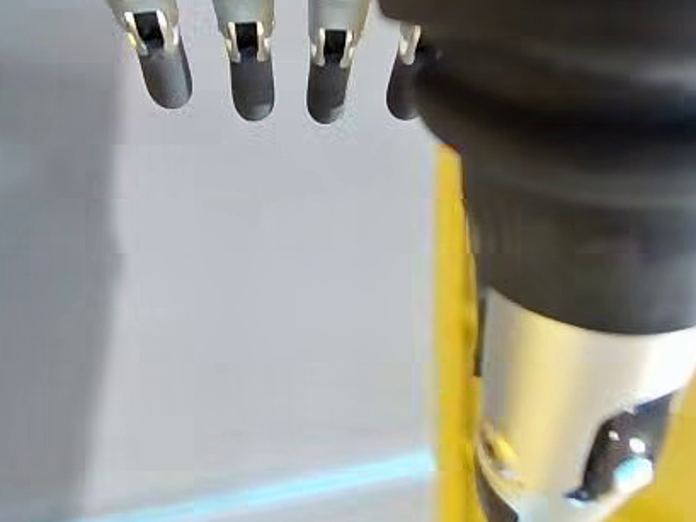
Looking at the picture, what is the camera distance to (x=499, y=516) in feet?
0.35

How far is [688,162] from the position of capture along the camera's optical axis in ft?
0.17

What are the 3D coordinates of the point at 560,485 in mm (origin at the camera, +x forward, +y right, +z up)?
(92, 36, -38)

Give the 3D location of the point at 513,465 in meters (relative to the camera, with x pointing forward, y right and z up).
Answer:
(0.095, 0.029, -0.036)

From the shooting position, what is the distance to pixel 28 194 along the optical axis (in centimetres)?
58.3

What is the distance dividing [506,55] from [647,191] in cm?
2.1

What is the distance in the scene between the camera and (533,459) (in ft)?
0.30

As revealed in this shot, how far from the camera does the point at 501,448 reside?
0.312 feet

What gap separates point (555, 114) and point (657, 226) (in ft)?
0.06

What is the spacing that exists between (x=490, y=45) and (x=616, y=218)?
24 millimetres

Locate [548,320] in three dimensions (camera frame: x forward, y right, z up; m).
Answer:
(0.075, 0.028, -0.008)

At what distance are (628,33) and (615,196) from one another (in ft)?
0.06

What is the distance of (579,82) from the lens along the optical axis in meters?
0.05

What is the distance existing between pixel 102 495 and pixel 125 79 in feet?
1.70

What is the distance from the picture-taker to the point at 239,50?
0.15 m

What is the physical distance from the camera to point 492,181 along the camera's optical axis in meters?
0.07

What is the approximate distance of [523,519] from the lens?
102mm

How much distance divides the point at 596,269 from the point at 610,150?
0.02 meters
